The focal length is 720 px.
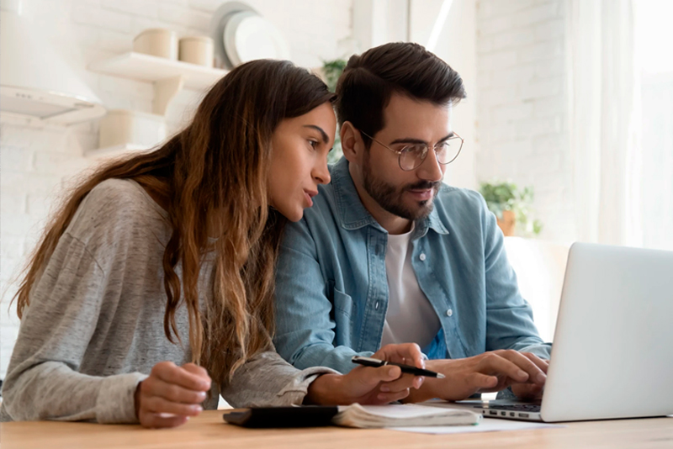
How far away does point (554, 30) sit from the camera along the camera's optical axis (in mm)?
3969

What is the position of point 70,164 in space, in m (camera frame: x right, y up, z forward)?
(-1.14, 0.26, 3.07)

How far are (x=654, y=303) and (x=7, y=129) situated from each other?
2.65m

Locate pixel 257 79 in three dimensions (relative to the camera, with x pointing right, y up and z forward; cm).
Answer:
(-15, 28, 137)

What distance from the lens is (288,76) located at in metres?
1.39

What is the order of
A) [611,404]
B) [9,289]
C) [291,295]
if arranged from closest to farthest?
[611,404] → [291,295] → [9,289]

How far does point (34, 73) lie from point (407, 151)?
61.9 inches

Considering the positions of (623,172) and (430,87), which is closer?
(430,87)

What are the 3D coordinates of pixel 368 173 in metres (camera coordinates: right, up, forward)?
(0.08, 0.12, 1.72)

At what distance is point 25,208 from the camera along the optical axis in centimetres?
296

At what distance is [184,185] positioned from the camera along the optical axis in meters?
1.26

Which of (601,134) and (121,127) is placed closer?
(121,127)

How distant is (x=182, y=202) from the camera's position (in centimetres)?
123

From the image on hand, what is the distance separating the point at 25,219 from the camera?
2957 millimetres

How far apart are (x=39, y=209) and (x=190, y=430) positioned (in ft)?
7.91

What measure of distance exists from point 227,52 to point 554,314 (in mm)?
1890

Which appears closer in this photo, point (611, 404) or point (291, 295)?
point (611, 404)

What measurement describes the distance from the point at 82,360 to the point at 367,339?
63cm

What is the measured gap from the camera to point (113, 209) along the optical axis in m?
1.13

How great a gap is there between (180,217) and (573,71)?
305 cm

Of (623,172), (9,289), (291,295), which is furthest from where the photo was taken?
(623,172)

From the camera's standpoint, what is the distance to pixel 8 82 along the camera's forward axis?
2510 millimetres

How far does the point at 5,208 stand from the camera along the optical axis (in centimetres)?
292
